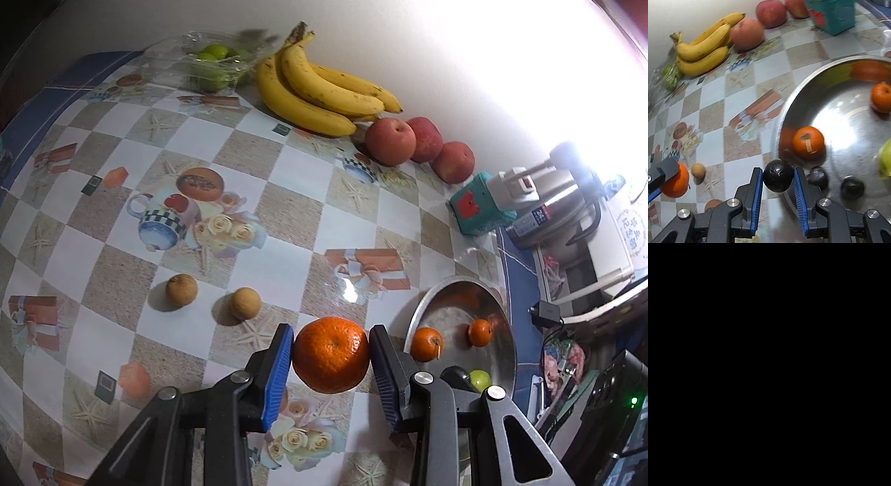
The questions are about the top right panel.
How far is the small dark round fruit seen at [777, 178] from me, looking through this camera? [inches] 4.5in, roughly.
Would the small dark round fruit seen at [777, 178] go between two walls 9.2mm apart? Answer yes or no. No.
